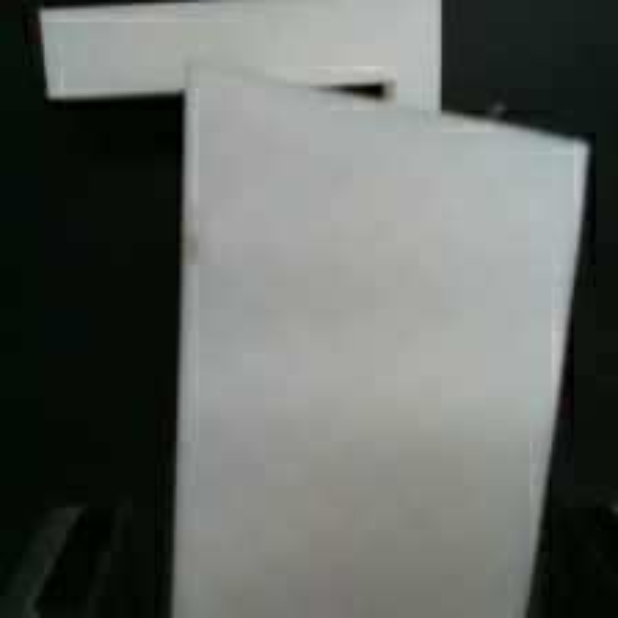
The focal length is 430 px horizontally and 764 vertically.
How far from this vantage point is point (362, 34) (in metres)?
0.187

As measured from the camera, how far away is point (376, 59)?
18.9cm

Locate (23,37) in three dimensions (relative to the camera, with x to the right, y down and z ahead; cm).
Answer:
(-13.9, -7.2, 20.9)

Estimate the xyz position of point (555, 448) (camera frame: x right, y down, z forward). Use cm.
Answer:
(13.8, 4.6, 24.9)

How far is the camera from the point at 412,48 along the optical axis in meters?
0.189

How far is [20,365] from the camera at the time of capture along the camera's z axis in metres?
0.228

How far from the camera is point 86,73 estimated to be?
18.4 centimetres

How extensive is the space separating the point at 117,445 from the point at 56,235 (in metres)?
0.069

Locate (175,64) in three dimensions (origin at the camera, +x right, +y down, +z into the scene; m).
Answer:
(-0.059, -0.057, 0.186)

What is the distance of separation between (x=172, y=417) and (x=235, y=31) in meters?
0.121

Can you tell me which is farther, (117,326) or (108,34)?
(117,326)

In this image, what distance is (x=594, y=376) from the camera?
0.245 m

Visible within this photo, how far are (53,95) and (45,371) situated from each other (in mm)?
88

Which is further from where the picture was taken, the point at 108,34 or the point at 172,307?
the point at 172,307

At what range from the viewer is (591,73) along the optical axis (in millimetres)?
223

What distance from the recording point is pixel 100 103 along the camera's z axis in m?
0.214

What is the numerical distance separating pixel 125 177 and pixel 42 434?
92 millimetres

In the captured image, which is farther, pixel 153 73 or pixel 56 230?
pixel 56 230

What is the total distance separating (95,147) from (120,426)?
0.083 meters

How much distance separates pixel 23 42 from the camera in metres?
0.209
